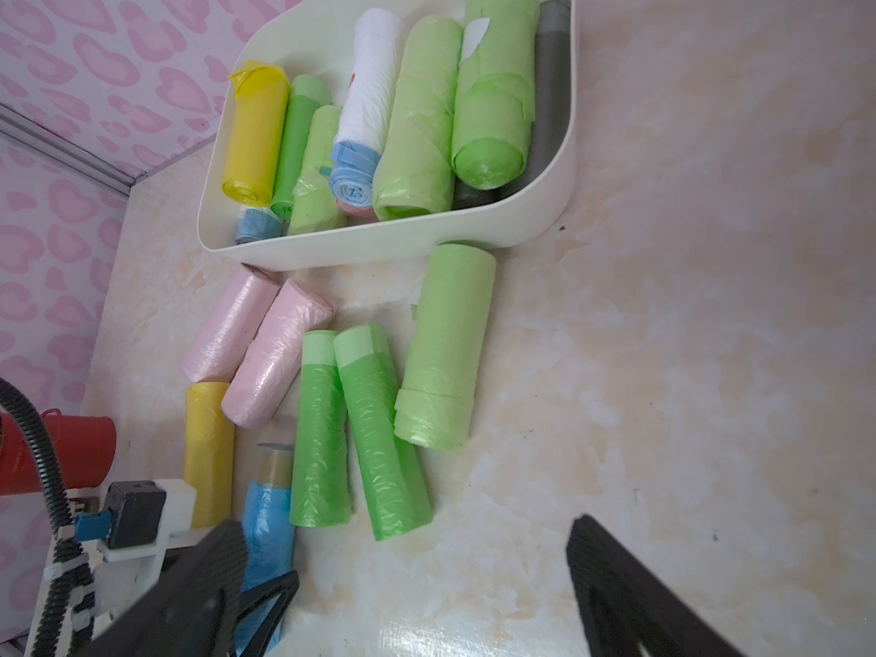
Suppose the gripper extends 300 mm forward. Do the fingertips end up short of the point level with the pale green roll @ [434, 400]?
A: Yes
B: No
B: No

The pink roll @ [212, 361] is where the pale green roll @ [434, 400] has to end up. Which way does it move, left or right?
A: right
B: left
B: left

Is the end effector positioned to the right of the yellow roll @ [259, 80]?
A: Yes
B: No
A: Yes

For the pale green roll @ [434, 400] to reach the pink roll @ [212, 361], which depth direction relative to the camera is needed: farther or closer?
A: farther
B: closer
A: farther

Taking the pale green roll @ [434, 400] as the reference, is the yellow roll @ [259, 80] closer or farther from the camera's point of view?
A: closer
B: farther
B: farther

